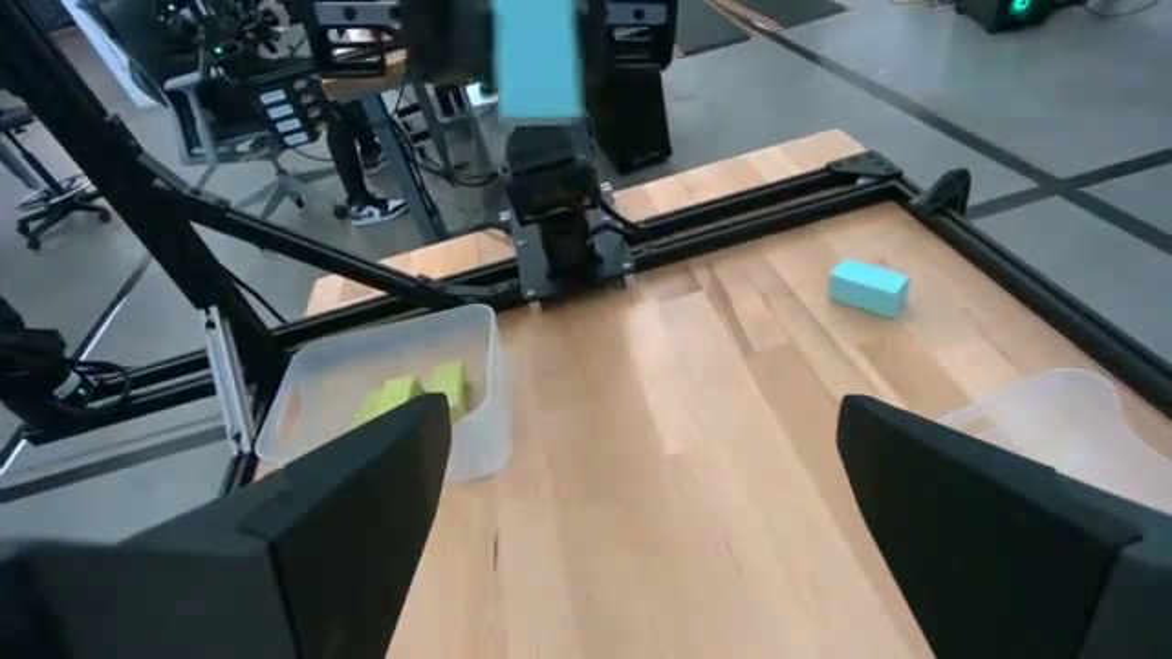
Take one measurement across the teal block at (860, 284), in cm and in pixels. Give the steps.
Actual span ≈ 6.5 cm
Edge pixels: (830, 275), (905, 298)
Span in pixels = √((905 − 830)² + (298 − 275)²) = 78 px
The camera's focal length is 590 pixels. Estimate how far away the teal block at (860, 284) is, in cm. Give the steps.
Depth = focal length × actual span / span in pixels = 590 × 6.5 / 78 = 49.2 cm
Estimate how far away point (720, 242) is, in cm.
65.1
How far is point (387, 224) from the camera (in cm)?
246.5
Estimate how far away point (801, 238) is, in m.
0.638
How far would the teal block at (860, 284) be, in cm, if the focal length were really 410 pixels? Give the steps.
Depth = focal length × actual span / span in pixels = 410 × 6.5 / 78 = 34.2 cm
